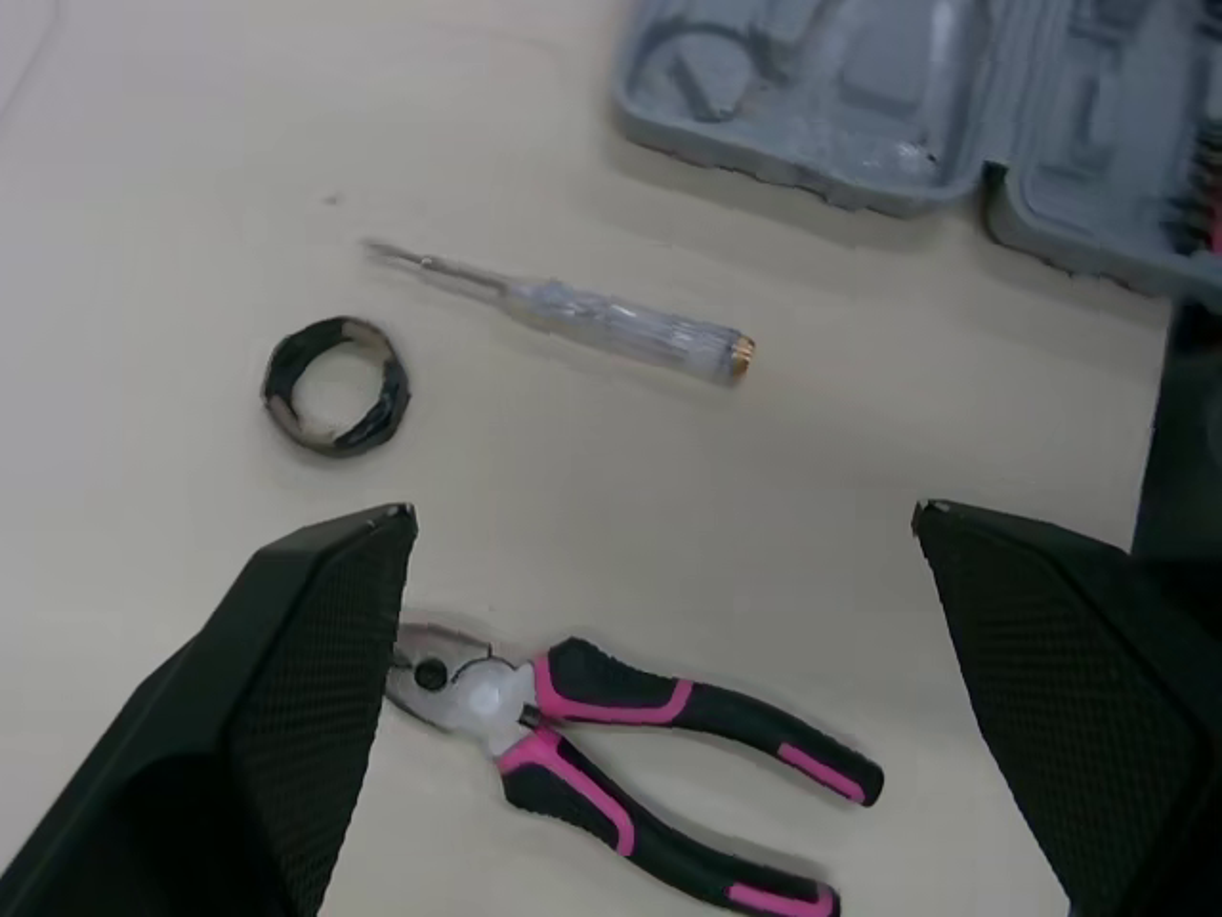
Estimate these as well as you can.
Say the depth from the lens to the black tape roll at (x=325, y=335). Roughly 24.2cm
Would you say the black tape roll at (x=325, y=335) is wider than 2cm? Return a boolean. True
